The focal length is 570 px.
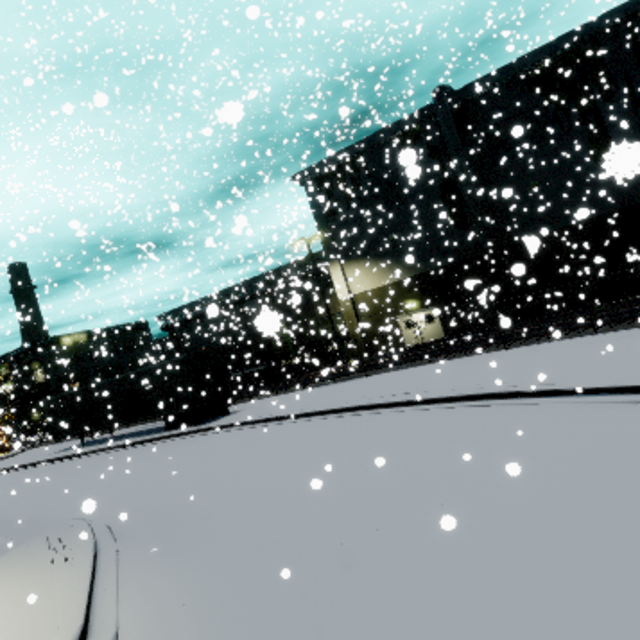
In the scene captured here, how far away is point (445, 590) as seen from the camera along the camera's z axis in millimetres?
6628

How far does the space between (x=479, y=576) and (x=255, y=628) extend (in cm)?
258

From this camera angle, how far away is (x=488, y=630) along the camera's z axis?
569 cm

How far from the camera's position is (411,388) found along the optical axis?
70.2ft

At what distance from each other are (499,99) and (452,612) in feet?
127

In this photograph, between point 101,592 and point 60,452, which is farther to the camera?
point 60,452

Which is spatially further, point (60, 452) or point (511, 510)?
point (60, 452)

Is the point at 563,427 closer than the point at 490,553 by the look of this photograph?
No

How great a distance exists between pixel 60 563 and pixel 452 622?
24.7 ft

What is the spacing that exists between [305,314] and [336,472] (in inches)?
1495

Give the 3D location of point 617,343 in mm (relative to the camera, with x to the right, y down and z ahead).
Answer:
(8755, 697, 19148)

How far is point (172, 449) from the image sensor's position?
24.4 m

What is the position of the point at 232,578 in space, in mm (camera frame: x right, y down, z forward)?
(-1331, 3770, 8338)

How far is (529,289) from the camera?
4008cm

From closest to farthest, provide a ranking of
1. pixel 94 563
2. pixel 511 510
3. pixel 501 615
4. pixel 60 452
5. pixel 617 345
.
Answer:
pixel 501 615 → pixel 511 510 → pixel 94 563 → pixel 617 345 → pixel 60 452

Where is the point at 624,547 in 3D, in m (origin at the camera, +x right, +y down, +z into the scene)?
(3.13, 2.41, 6.75)

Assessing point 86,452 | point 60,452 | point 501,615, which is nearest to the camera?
point 501,615

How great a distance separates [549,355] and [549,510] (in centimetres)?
1291

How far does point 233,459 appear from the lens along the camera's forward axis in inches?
702

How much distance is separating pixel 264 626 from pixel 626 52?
39.0 metres

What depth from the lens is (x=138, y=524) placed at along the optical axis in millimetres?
12770

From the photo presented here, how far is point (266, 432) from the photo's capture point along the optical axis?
21784mm

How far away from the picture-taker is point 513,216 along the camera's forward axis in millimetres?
39913
